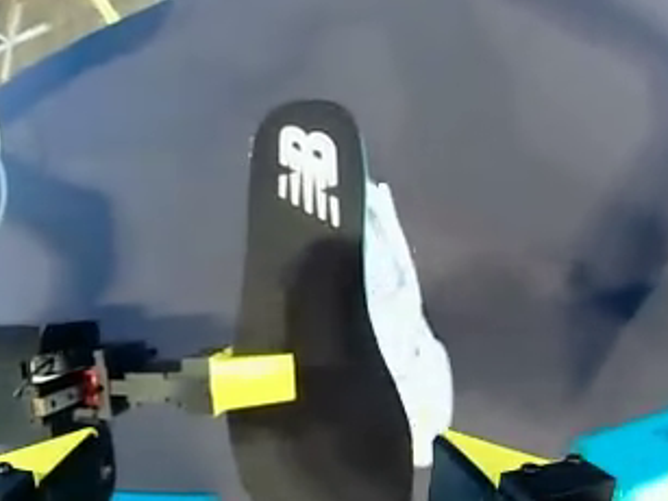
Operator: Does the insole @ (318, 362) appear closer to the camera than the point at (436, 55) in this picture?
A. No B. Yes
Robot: B
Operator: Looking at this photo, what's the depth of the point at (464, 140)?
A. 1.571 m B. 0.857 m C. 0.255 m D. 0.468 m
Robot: D
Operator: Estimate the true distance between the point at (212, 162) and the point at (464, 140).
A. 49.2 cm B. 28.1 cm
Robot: B
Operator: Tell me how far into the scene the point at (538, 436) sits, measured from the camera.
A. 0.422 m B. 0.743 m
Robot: A
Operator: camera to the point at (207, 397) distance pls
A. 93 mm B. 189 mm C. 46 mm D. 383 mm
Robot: B
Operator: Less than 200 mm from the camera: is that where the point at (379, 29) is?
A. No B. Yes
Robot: A
